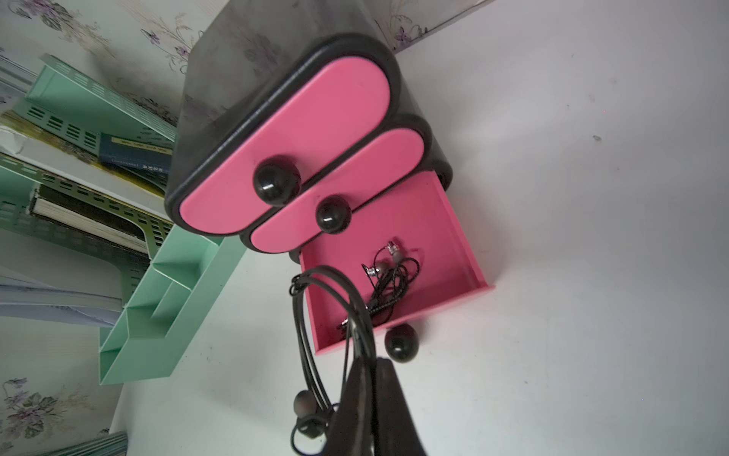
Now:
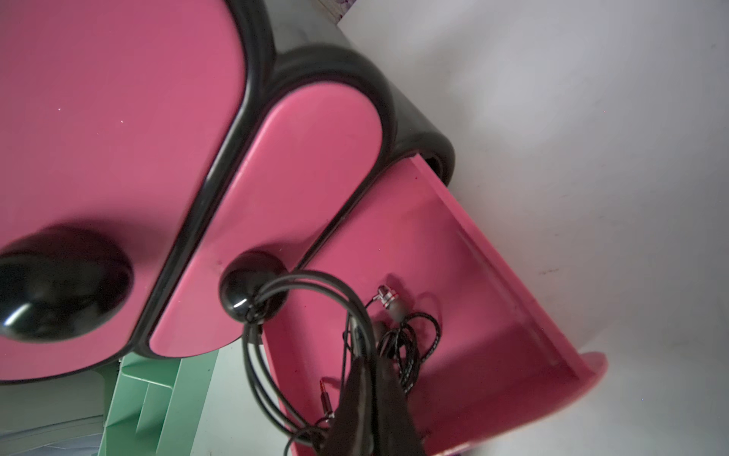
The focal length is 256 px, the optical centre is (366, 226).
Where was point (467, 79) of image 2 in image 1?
[470, 132]
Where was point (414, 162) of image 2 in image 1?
[430, 175]
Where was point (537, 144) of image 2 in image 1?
[497, 184]
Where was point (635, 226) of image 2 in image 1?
[528, 237]
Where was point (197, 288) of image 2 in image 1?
[298, 207]
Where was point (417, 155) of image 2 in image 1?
[433, 171]
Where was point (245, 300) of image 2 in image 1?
[331, 219]
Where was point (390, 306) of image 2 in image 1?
[394, 253]
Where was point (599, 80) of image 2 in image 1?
[534, 160]
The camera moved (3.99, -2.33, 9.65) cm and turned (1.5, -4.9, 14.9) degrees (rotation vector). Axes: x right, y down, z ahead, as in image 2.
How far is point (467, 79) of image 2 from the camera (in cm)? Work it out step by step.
Match in image 1: (470, 132)
Lens distortion: small, but non-square pixels can throw off triangulation
Depth ~ 16.9 cm
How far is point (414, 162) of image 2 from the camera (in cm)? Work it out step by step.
Match in image 1: (430, 175)
Lens distortion: small
Without the rotation = (430, 175) rotated by (-1.5, 4.9, -14.9) degrees = (438, 163)
Shift in x = 438 - 414 = 24 px
Pixels from centre = 438 - 366 = 72 px
Depth = (focal length * move right - pixels from centre * move ahead) / shift = (256 * 3.99 - 72 * 9.65) / 24 = (1021.44 - 694.8) / 24 = 326.64 / 24 = 13.6 cm
